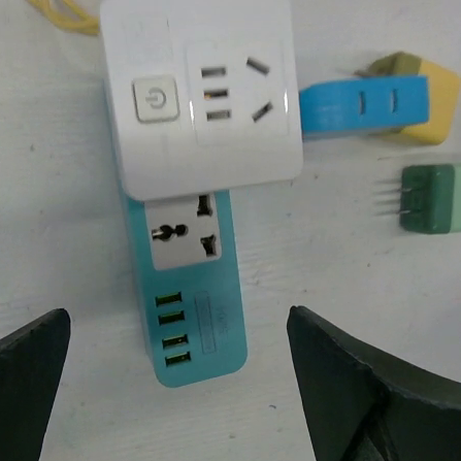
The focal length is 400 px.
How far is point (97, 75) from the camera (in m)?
0.195
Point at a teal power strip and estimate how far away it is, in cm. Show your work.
Position in the image: (191, 304)
Opposite edges: (137, 293), (238, 278)
Size in pixels = √((238 − 137)² + (293 − 278)²) = 102 px
Physical size ≈ 5.0 cm
Distance from the camera = focal length × physical size ÷ size in pixels = 400 × 5.0 ÷ 102 = 19.6 cm
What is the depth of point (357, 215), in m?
0.246
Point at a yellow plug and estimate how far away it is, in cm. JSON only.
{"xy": [432, 132], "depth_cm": 22.0}
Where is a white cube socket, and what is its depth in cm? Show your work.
Position in the image: (202, 86)
Opposite edges: (108, 101), (296, 84)
Size in pixels = √((296 − 108)² + (101 − 84)²) = 189 px
Physical size ≈ 5.9 cm
Distance from the camera = focal length × physical size ÷ size in pixels = 400 × 5.9 ÷ 189 = 12.5 cm
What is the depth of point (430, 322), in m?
0.275
